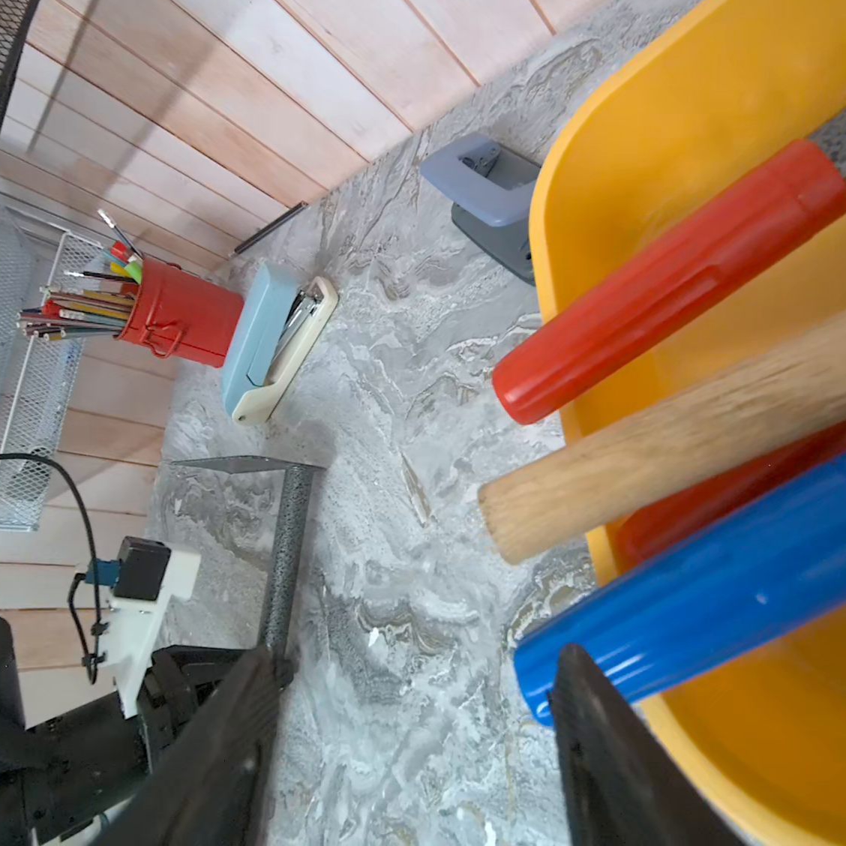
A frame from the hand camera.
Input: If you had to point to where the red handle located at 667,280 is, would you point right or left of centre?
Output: right
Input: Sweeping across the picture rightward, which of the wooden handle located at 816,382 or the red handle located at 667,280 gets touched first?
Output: the red handle
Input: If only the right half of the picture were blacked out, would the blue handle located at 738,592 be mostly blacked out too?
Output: yes
